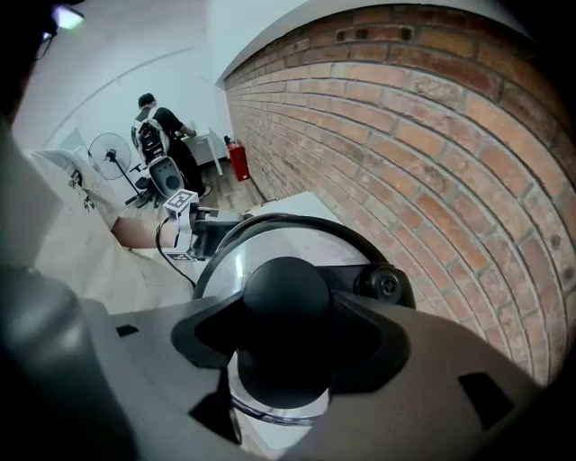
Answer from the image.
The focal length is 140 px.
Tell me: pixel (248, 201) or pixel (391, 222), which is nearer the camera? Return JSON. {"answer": "pixel (391, 222)"}
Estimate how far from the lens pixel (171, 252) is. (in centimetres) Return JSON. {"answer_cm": 22.0}
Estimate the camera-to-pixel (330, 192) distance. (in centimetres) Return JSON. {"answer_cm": 53.8}
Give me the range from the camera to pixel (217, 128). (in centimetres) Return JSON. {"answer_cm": 183.3}
